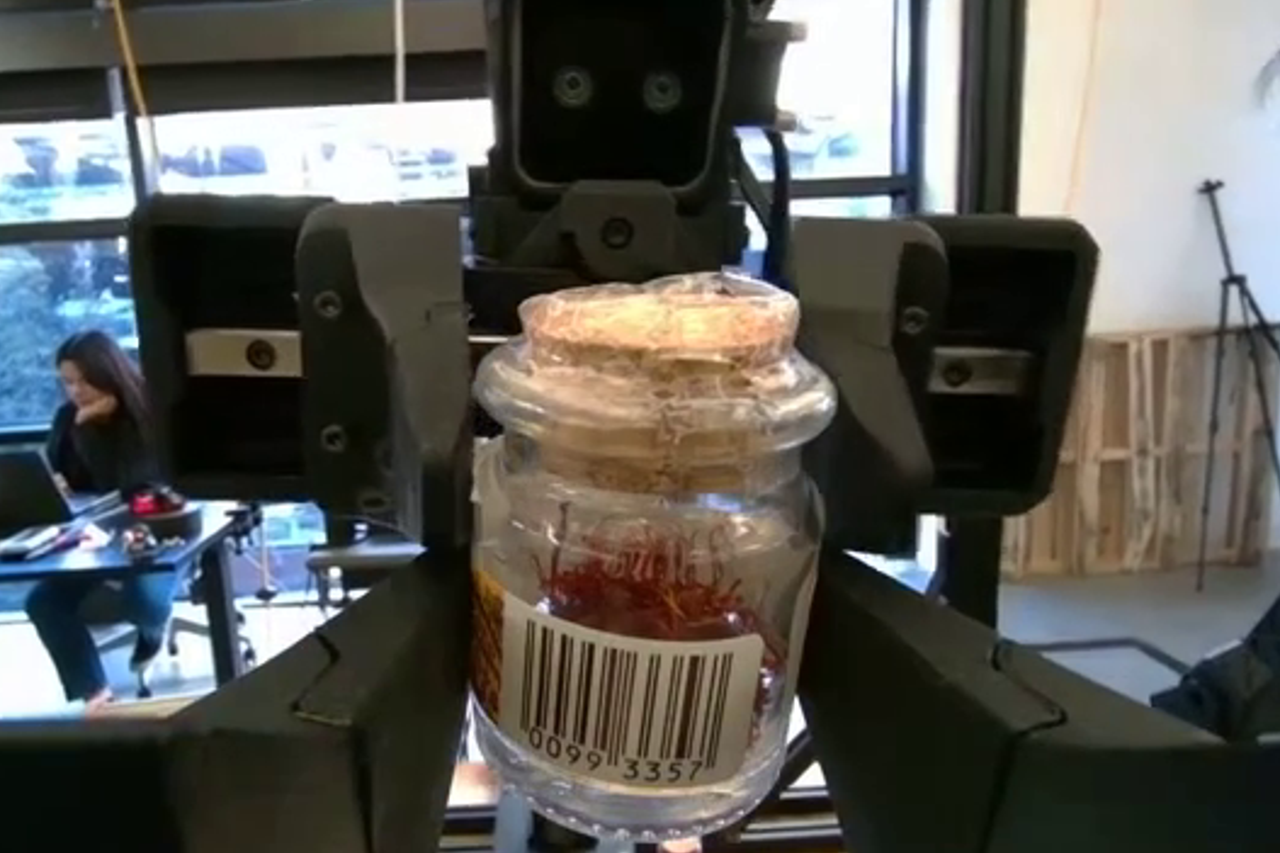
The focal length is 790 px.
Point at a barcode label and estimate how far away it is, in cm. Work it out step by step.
Location: (625, 705)
Edge pixels: (500, 679), (752, 719)
Size in the image = √((752 − 500)² + (719 − 679)²) = 255 px
Physical size ≈ 2.8 cm
Distance from the camera = focal length × physical size / size in the image = 790 × 2.8 / 255 = 8.7 cm
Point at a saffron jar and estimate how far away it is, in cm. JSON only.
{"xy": [657, 399], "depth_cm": 7.6}
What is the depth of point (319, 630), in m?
0.07
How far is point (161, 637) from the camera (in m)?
3.16
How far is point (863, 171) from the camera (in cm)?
370.6
